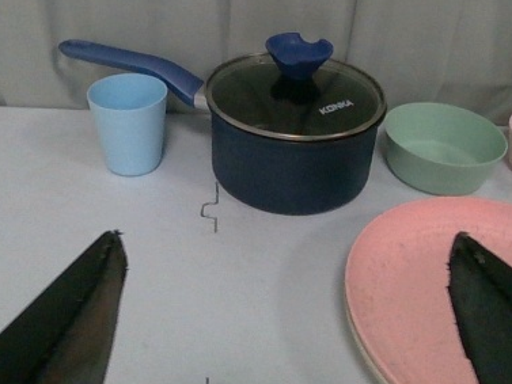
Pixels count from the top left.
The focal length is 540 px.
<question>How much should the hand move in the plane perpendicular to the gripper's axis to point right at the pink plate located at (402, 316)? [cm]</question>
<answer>Right by 11.9 cm, down by 24.6 cm.</answer>
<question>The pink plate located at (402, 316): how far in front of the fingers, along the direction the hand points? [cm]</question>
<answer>18.8 cm.</answer>
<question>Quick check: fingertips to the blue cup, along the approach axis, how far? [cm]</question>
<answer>36.3 cm.</answer>
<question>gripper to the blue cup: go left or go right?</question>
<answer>Left.</answer>
